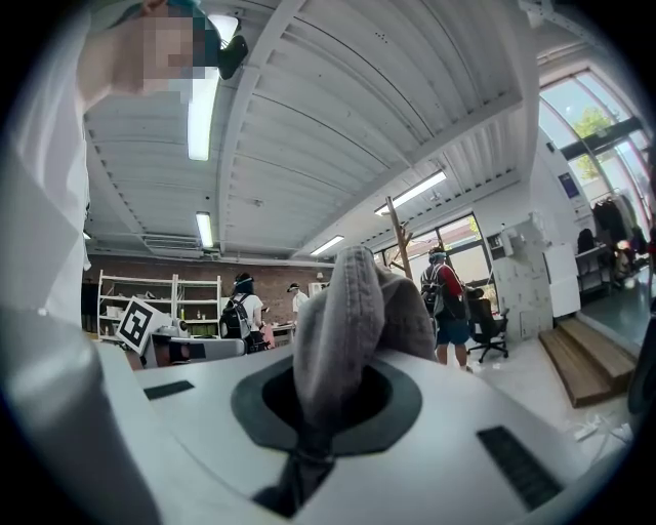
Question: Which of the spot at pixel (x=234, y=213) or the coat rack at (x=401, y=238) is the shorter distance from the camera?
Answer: The coat rack at (x=401, y=238)

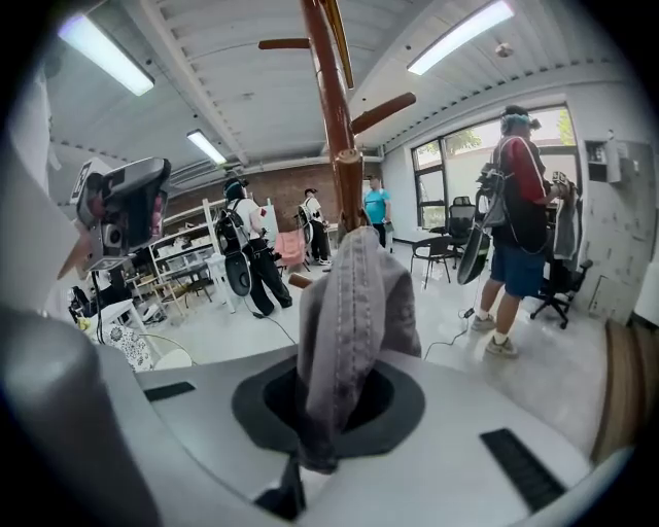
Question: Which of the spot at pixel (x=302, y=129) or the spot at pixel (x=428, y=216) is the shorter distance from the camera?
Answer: The spot at pixel (x=302, y=129)

